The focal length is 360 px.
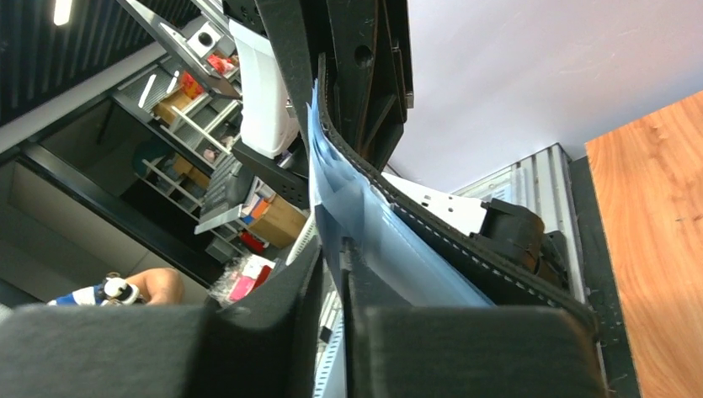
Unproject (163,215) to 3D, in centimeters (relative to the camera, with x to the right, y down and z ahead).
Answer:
(-215.8, 19.3, 413.1)

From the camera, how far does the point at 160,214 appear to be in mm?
4125

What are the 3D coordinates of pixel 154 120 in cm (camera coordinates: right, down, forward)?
(-225.5, -89.7, 410.2)

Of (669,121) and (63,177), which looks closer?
(669,121)

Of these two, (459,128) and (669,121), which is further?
(459,128)

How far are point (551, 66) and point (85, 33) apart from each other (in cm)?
397.6

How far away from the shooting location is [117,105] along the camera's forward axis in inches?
162.95

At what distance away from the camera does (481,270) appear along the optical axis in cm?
10.2

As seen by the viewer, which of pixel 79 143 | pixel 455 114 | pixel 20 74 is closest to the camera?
pixel 455 114

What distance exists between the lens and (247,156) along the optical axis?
45.5 cm

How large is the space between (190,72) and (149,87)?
13.784 ft

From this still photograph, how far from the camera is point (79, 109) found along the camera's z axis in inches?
141.46

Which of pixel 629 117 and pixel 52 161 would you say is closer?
pixel 629 117

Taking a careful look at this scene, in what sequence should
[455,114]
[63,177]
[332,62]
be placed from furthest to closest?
1. [63,177]
2. [455,114]
3. [332,62]

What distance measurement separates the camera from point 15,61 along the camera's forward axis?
2762 millimetres

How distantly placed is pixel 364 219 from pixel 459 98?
59.1 centimetres

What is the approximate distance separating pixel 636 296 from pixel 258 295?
448 millimetres

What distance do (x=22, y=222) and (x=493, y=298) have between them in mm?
4977

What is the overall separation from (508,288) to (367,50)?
4.57 inches

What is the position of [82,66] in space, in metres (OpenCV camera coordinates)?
(-2.620, -1.299, 3.474)

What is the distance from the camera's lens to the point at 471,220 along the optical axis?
406 millimetres

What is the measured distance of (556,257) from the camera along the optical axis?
45.7 cm

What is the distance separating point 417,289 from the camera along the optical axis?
0.379 feet
